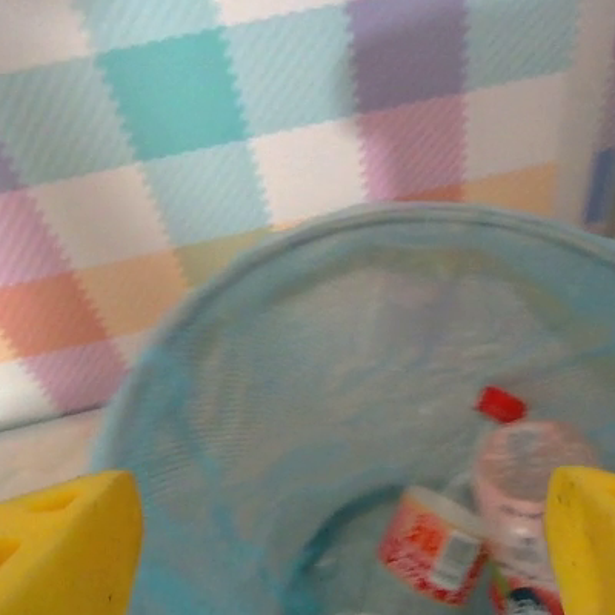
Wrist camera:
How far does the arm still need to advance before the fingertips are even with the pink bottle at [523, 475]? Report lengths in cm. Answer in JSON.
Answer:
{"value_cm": 16.3}
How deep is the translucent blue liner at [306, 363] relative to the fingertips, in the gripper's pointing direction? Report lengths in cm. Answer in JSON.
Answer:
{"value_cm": 24.9}
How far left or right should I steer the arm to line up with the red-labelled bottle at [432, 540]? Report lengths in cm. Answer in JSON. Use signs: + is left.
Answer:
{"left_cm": -5.8}
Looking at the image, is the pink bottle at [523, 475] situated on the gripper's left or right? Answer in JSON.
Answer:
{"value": "right"}
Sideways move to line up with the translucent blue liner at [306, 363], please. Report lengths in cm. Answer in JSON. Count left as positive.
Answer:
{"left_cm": 1.8}
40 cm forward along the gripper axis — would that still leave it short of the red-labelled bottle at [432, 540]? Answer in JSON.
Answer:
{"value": false}
